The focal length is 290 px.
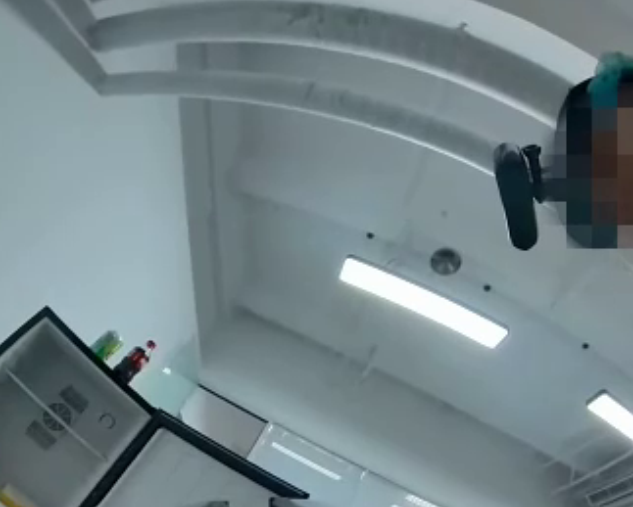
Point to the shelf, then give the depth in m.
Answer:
[51, 404], 0.535 m

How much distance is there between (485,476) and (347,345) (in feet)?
6.558

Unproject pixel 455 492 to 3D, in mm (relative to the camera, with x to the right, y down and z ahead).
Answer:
(1520, 2158, 2259)

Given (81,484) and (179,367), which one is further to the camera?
(179,367)

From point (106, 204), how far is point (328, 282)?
1.965 metres

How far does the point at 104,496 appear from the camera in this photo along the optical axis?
36.1 cm

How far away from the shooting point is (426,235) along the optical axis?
227.0 cm

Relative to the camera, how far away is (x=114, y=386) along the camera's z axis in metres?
0.548

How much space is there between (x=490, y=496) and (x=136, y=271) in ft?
12.317

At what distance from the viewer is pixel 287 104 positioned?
92.9 centimetres

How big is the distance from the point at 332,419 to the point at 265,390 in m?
0.741

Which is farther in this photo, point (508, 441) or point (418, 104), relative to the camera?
point (508, 441)

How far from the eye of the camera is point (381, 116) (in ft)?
2.813

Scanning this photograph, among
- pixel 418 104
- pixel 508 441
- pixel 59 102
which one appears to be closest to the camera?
pixel 59 102

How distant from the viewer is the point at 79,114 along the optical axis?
3.300ft

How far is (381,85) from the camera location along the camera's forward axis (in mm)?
1892

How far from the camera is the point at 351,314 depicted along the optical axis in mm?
2837

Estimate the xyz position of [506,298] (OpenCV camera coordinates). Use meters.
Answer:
(1.500, 0.270, 2.257)
